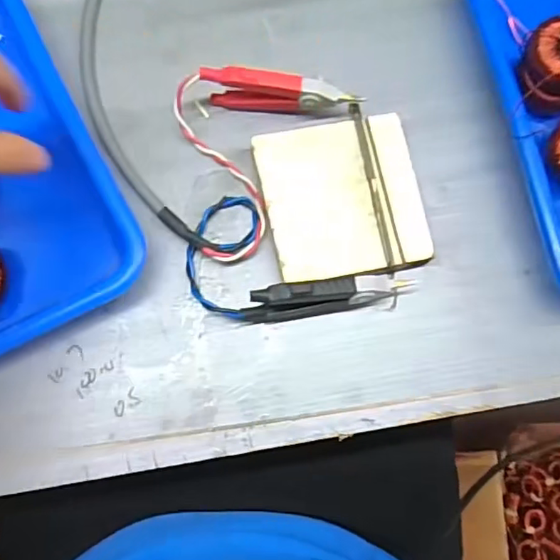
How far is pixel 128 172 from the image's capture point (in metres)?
0.36

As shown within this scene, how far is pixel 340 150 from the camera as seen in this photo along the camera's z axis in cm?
35.4

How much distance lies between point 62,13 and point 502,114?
29.8 centimetres

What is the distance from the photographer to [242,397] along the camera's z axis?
0.34 metres

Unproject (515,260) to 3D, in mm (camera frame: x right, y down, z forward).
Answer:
(148, -12, 358)

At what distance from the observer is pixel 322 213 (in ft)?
1.13

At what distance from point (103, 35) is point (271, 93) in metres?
0.13

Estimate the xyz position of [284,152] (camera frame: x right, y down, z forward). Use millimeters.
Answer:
(2, -79, 351)

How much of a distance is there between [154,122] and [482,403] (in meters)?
0.27

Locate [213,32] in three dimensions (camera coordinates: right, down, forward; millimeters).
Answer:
(-47, -171, 390)

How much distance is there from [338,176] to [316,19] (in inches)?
4.59

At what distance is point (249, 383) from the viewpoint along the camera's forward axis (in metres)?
0.34

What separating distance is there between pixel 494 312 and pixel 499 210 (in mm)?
66

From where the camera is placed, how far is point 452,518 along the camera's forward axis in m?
0.48

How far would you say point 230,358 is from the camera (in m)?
0.34

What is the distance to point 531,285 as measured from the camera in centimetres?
35.6

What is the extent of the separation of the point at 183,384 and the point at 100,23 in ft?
0.82

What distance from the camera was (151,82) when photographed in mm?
378
